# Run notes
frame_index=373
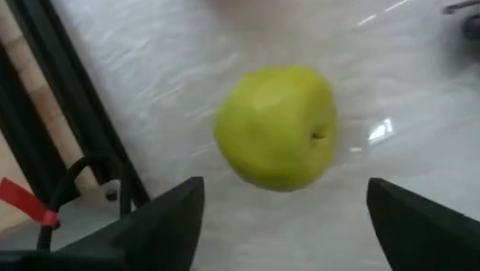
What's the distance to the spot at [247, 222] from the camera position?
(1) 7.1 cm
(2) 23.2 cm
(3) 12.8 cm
(2)

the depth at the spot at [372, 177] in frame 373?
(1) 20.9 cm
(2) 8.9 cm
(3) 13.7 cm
(1)

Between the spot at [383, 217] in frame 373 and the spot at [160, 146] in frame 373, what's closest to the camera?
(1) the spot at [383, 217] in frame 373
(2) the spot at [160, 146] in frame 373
(1)

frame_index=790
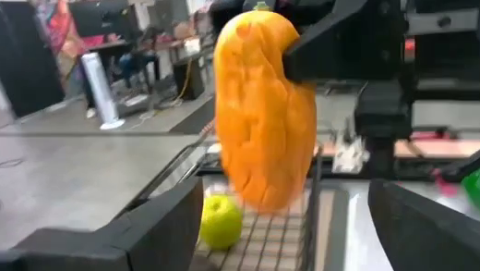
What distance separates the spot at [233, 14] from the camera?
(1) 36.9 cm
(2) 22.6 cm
(2)

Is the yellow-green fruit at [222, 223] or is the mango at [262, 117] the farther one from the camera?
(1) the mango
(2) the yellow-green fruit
(2)

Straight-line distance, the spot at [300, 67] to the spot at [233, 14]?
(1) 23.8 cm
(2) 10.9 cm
(2)

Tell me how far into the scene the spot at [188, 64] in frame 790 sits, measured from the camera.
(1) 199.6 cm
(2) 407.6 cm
(2)

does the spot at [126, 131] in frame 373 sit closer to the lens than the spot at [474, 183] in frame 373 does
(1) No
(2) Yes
(1)

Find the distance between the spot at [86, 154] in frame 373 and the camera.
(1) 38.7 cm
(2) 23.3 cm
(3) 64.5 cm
(2)

